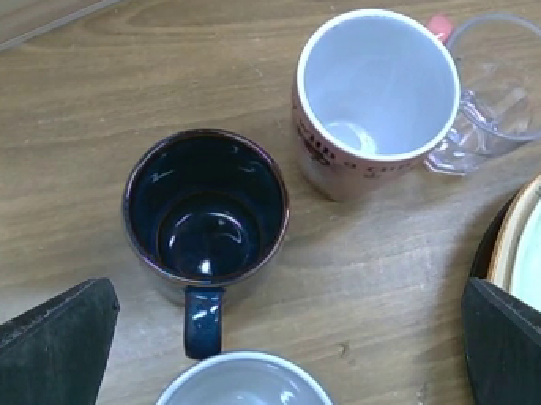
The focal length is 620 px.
Q1. If the gripper visits the dark blue mug near (x=207, y=210) and then comes home, is the outward part of the trip rightward as seen from the wrist camera?
a) yes
b) no
A1. b

Q2. Suppose the robot wants the pink mug near (x=376, y=107) dead centre in its view. Should it rotate the camera right or left?
a) right
b) left
A2. a

Q3. Reading the picture like a line of English text, which of the pink mug near (x=376, y=107) or the dark blue mug near (x=207, y=210) would you reach first?
a) the pink mug
b) the dark blue mug
A3. b

